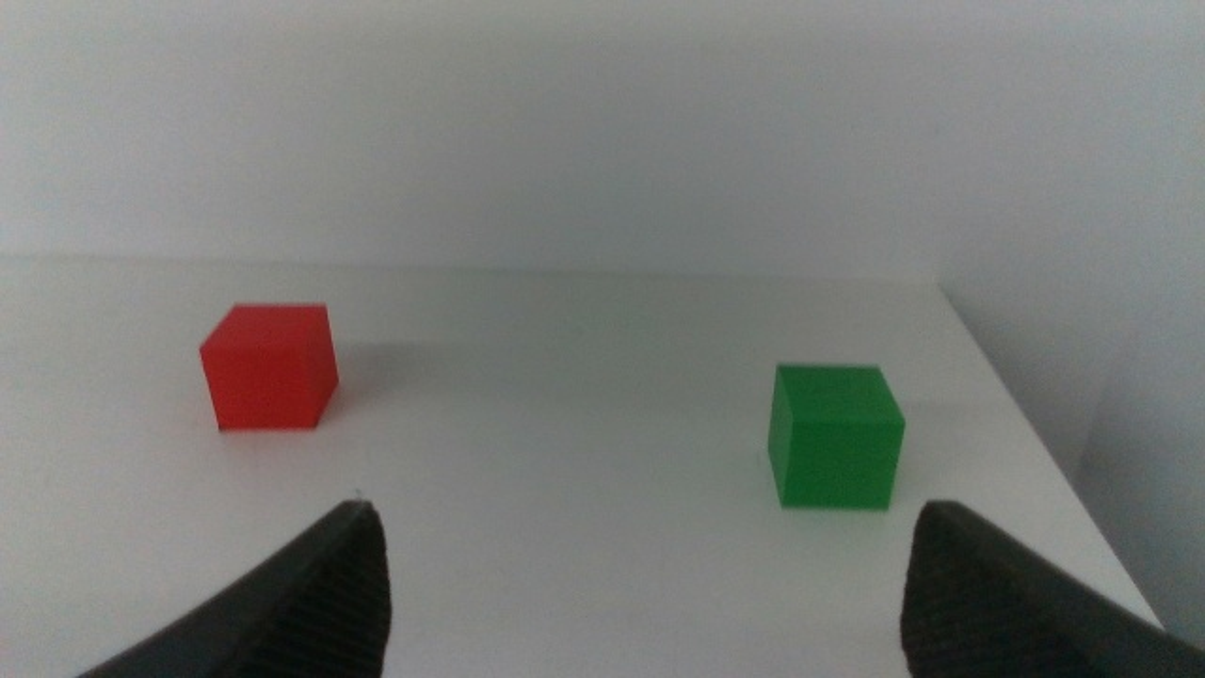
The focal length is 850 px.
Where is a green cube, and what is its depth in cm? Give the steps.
Pixel: (836, 437)
Edges: (834, 509), (838, 366)
Size in pixels = sqrt((838 - 834)**2 + (509 - 366)**2) = 143 px
Physical size ~ 6.7 cm
Distance from the camera = focal length * physical size / size in pixels = 850 * 6.7 / 143 = 39.8 cm
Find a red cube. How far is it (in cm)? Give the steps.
Pixel: (270, 368)
Edges: (202, 367), (337, 367)
Size in pixels = 337 - 202 = 135 px
Physical size ~ 7.1 cm
Distance from the camera = focal length * physical size / size in pixels = 850 * 7.1 / 135 = 44.7 cm
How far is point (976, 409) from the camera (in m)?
0.476
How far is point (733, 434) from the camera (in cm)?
45.3
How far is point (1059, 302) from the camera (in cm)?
63.0
